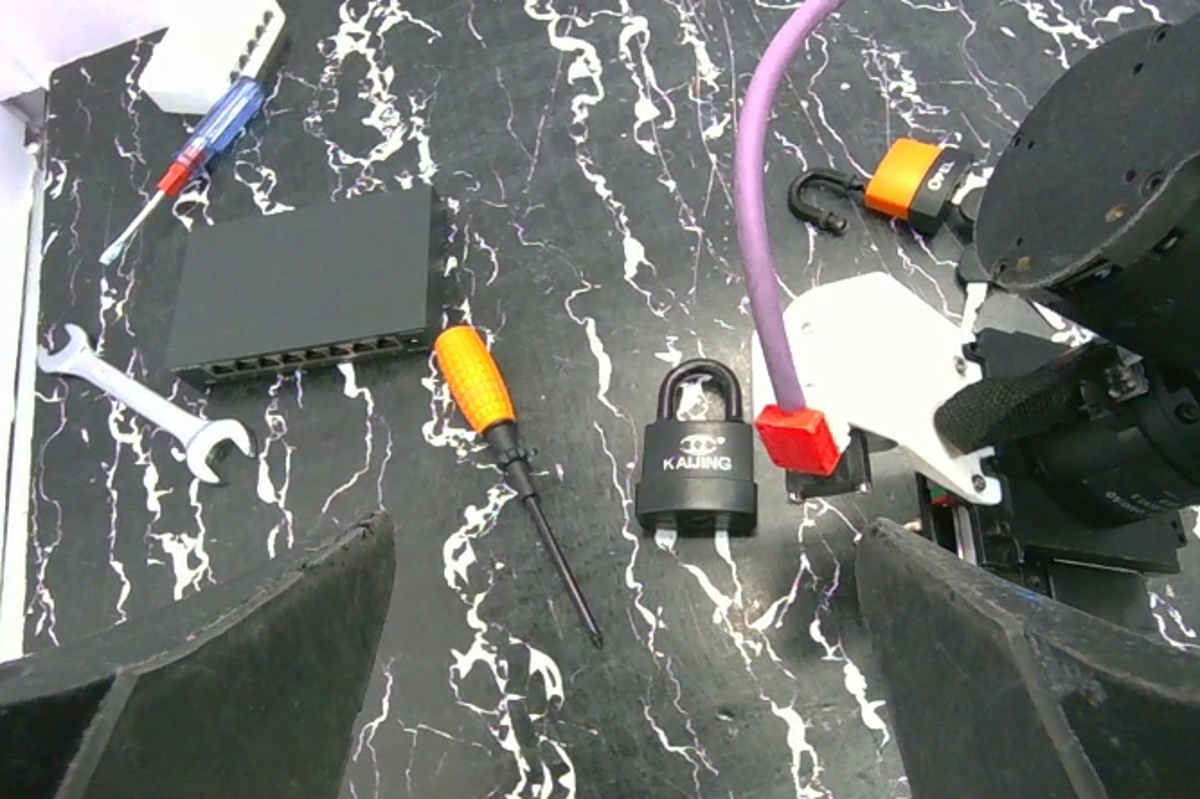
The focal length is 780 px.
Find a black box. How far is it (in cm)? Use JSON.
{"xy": [313, 283], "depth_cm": 44.3}
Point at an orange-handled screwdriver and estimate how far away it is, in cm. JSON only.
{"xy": [477, 387], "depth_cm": 40.0}
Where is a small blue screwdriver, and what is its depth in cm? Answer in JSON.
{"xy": [238, 107], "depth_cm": 53.1}
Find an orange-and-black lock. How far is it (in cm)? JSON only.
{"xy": [922, 170], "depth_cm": 40.6}
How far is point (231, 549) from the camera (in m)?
0.415
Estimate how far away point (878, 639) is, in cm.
13.8
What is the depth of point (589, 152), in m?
0.479
